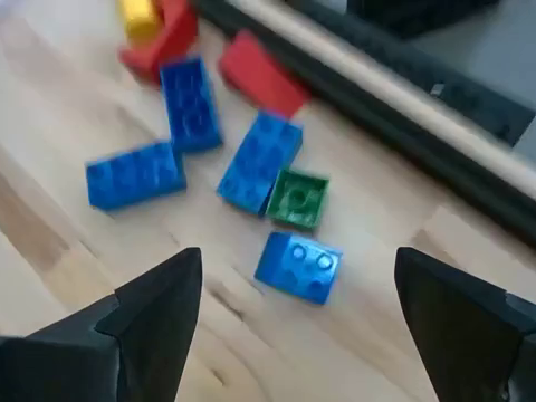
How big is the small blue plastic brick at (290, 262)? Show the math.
True span ≈ 4.5 cm
Edges: (263, 252), (334, 280)
Span in pixels = √((334 - 263)² + (280 - 252)²) = 76 px
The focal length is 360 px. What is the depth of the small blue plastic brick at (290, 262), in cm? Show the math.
Distance = focal length × true span / span in pixels = 360 × 4.5 / 76 = 21.3 cm
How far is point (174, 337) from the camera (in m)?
0.083
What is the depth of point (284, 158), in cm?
22.6
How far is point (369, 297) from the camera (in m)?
0.217
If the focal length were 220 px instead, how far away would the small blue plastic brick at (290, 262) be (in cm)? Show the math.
Distance = focal length × true span / span in pixels = 220 × 4.5 / 76 = 13.0 cm
